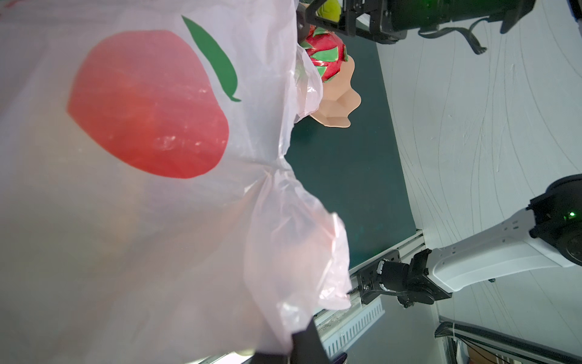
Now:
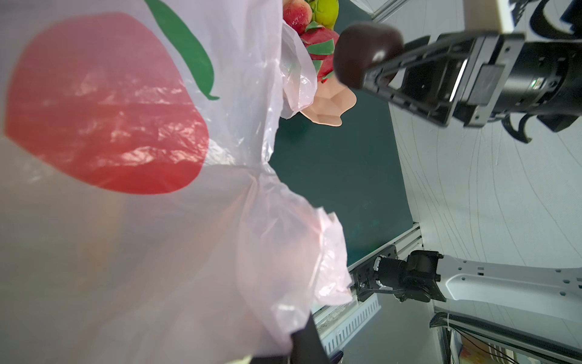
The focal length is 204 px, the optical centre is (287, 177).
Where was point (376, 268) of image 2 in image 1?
[379, 272]
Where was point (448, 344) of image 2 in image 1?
[454, 356]
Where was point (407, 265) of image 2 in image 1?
[410, 268]
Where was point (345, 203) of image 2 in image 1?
[348, 204]
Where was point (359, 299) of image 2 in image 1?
[363, 302]
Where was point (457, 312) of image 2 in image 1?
[462, 322]
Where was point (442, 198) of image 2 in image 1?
[444, 204]
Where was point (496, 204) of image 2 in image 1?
[499, 211]
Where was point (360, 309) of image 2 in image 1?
[364, 312]
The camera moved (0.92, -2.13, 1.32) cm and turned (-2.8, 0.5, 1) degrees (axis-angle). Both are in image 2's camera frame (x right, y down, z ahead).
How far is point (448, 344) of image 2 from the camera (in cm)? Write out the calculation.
In image 1: (454, 356)
Lens distortion: small, but non-square pixels can throw off triangulation
Depth by eye ≈ 69.8 cm
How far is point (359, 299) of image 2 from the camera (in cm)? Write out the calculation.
In image 1: (363, 302)
Lens distortion: small, but non-square pixels can throw off triangulation
Depth by eye ≈ 46.4 cm
